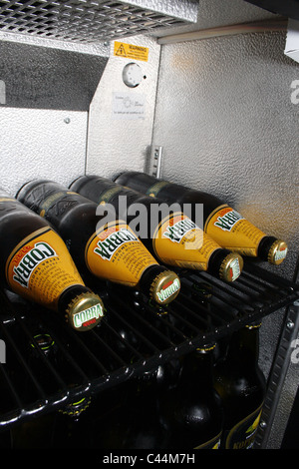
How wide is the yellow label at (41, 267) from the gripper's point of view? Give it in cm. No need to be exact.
Approximately 7 centimeters.

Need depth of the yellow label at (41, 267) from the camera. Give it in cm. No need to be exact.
Looks like 49 centimeters.

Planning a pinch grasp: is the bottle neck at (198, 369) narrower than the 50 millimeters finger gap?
Yep

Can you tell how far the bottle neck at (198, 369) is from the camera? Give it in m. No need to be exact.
Roughly 0.56 meters.

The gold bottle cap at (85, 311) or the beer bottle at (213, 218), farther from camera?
That would be the beer bottle.

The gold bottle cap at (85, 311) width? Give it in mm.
I'd put it at 32 millimeters.

